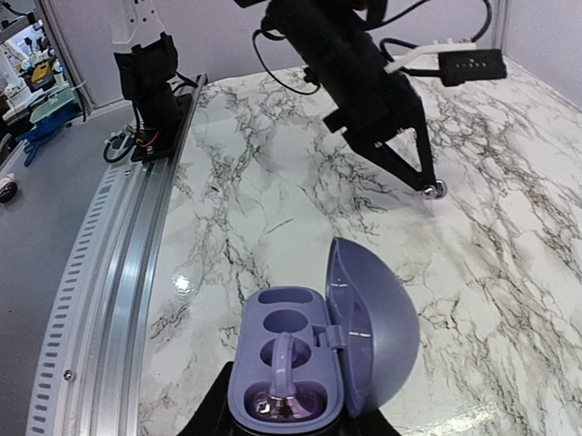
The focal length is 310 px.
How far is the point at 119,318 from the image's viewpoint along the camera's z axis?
9.57 inches

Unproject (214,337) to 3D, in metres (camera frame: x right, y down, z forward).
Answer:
(-0.052, 0.092, 0.221)

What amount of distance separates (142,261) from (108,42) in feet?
1.747

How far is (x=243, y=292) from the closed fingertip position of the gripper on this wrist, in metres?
0.156

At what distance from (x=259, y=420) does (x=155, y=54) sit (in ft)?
1.442

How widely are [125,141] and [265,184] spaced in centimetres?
30.3

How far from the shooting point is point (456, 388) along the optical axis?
0.165 metres

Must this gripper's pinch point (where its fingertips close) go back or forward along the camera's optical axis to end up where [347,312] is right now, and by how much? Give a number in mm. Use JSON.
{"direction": "back", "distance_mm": 17}

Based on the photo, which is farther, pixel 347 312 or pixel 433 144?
pixel 433 144

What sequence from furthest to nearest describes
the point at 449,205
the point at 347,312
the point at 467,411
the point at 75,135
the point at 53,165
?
the point at 75,135, the point at 53,165, the point at 449,205, the point at 467,411, the point at 347,312

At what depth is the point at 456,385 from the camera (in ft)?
0.547

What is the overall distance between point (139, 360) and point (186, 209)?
0.541 feet

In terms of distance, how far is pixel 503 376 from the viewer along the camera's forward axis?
0.161 metres

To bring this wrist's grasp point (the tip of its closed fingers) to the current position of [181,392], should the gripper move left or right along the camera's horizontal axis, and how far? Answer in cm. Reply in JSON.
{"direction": "left", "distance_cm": 7.4}

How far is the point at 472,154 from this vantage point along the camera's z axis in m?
0.321

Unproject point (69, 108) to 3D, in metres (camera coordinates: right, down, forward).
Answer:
(-0.541, -0.272, 0.636)

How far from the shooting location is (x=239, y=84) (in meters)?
0.547

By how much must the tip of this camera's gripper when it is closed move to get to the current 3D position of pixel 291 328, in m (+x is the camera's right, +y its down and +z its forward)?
(0.001, -0.016, 0.001)

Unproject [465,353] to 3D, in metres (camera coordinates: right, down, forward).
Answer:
(0.128, 0.097, 0.180)

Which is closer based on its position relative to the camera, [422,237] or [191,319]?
[191,319]

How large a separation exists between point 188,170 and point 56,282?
210mm

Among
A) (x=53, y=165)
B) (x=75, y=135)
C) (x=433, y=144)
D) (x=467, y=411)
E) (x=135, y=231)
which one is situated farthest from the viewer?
(x=75, y=135)

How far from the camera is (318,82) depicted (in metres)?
0.243

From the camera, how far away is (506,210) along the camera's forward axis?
0.259 meters

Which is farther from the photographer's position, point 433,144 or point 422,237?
point 433,144

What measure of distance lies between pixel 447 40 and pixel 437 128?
43.6 cm

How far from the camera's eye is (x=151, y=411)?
0.183 m
